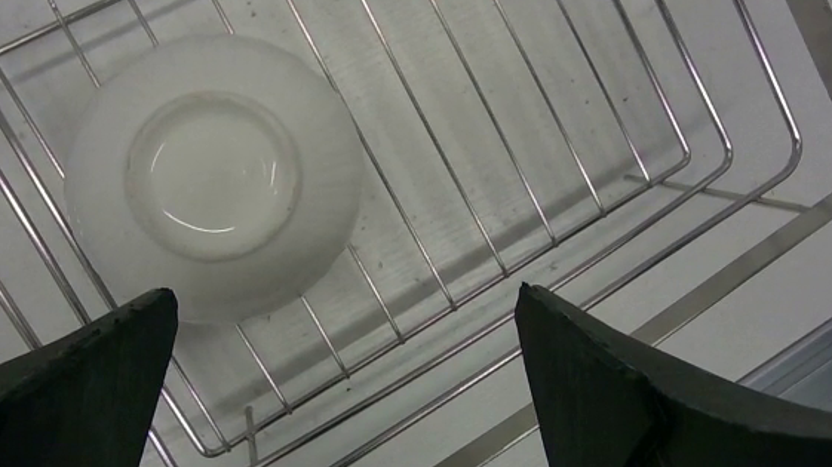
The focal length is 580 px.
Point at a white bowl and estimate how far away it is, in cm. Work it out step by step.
Location: (217, 163)
Edge pixels: (79, 132), (351, 225)
Size in pixels = √((351 - 79)² + (225 - 132)²) = 287 px
Real size ≈ 10.0 cm
Distance from the camera = focal length · real size / size in pixels = 580 · 10.0 / 287 = 20.2 cm
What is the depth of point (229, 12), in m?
0.278
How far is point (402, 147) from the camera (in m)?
0.295
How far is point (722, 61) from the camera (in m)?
0.333
